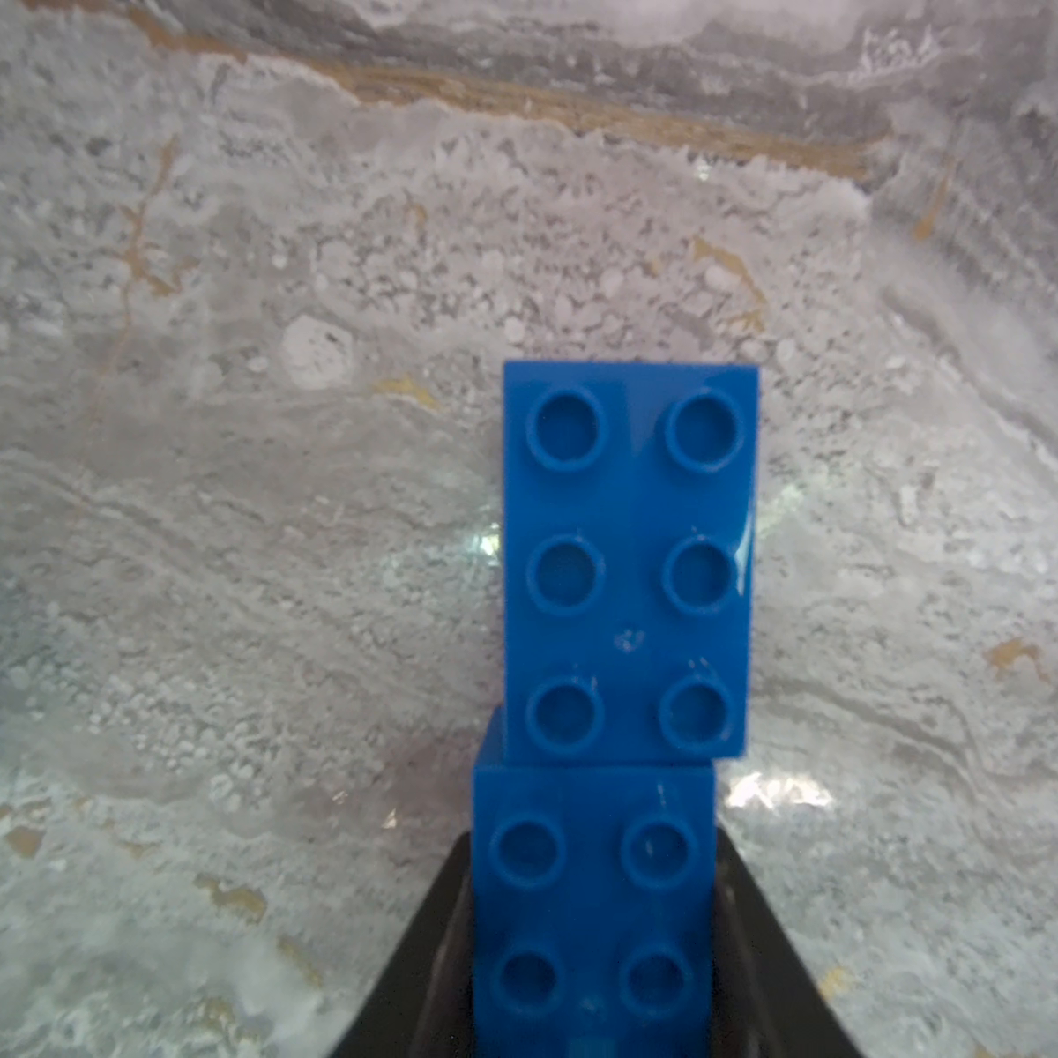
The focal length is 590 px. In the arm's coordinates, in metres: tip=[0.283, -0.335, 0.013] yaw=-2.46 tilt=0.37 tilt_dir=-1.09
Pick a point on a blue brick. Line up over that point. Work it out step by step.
Blue brick: at (631, 443)
Going straight down, the gripper lands at: (594, 855)
Gap right in the image ~ 0.002 m
Gap up in the image ~ 0.061 m
Image right, in the arm's axes = (cos(yaw), sin(yaw)) = (cos(-2.46), sin(-2.46)) = (-0.777, -0.630)
Image up, in the arm's axes = (-sin(yaw), cos(yaw)) = (0.630, -0.777)
Move = gap right * image right + gap up * image up = 0.002 * (-0.777, -0.630) + 0.061 * (0.630, -0.777) = (0.037, -0.049) m
Target = tip + move = (0.283, -0.335) + (0.037, -0.049) = (0.320, -0.384) m
Length of the move = sqrt(0.037**2 + (-0.049)**2) = 0.061 m
Lined up already (within 0.02 m)? 0.061 >= 0.02, so no
